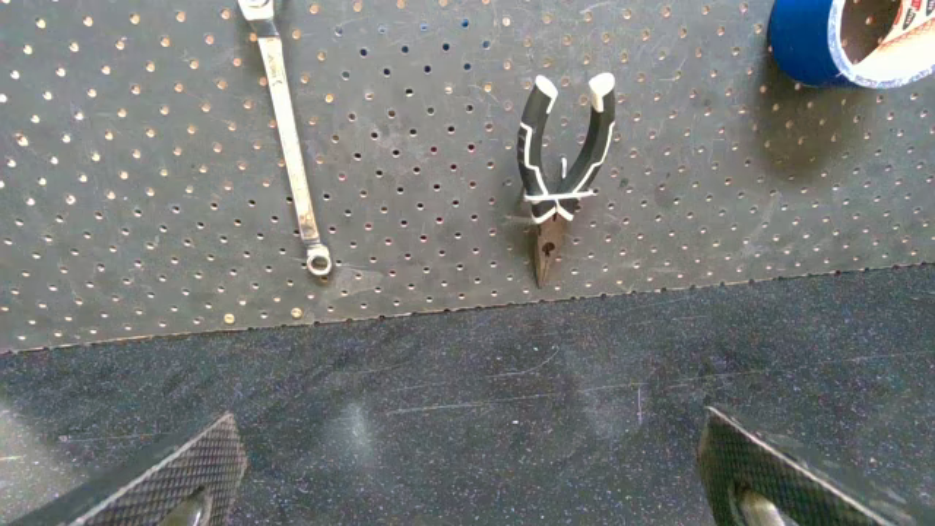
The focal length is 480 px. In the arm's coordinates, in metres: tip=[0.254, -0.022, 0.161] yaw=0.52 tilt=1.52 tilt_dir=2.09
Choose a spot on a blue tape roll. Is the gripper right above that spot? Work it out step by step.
Blue tape roll: at (853, 35)
Going straight down, the gripper lands: below the picture
Offset right in the picture ≈ 0.245 m
Offset up in the picture ≈ 0.294 m
Picture right, in the arm's axes = (cos(yaw), sin(yaw)) = (cos(0.52), sin(0.52)) = (0.868, 0.497)
Picture up, in the arm's axes = (-sin(yaw), cos(yaw)) = (-0.497, 0.868)
Move = offset right × picture right + offset up × picture up = 0.245 × (0.868, 0.497) + 0.294 × (-0.497, 0.868) = (0.067, 0.377) m
Goal = tip + move = (0.254, -0.022) + (0.067, 0.377) = (0.321, 0.355) m
Length of the move = √(0.067² + 0.377²) = 0.383 m
Lined up (within 0.02 m)? 0.383 ≥ 0.02, so no
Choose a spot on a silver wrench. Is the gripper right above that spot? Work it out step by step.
Silver wrench: at (287, 135)
Going straight down, the gripper lands: below the picture
Offset right in the picture ≈ -0.126 m
Offset up in the picture ≈ 0.233 m
Picture right, in the arm's axes = (cos(yaw), sin(yaw)) = (cos(0.52), sin(0.52)) = (0.868, 0.497)
Picture up, in the arm's axes = (-sin(yaw), cos(yaw)) = (-0.497, 0.868)
Move = offset right × picture right + offset up × picture up = -0.126 × (0.868, 0.497) + 0.233 × (-0.497, 0.868) = (-0.225, 0.140) m
Goal = tip + move = (0.254, -0.022) + (-0.225, 0.140) = (0.029, 0.118) m
Length of the move = √((-0.225)² + 0.140²) = 0.265 m
Lined up (within 0.02 m)? 0.265 ≥ 0.02, so no
